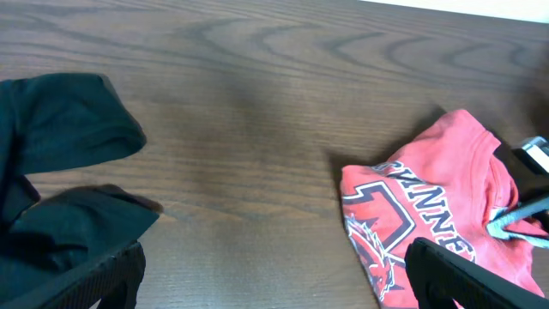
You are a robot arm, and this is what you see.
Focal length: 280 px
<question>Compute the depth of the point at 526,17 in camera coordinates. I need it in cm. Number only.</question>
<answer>51.2</answer>
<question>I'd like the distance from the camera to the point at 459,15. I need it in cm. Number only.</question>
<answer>49.2</answer>
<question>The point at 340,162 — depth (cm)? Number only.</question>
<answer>35.9</answer>
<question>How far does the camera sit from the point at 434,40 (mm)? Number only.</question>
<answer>461</answer>
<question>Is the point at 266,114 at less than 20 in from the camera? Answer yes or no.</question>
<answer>Yes.</answer>
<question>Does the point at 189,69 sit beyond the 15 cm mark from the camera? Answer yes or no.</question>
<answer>Yes.</answer>
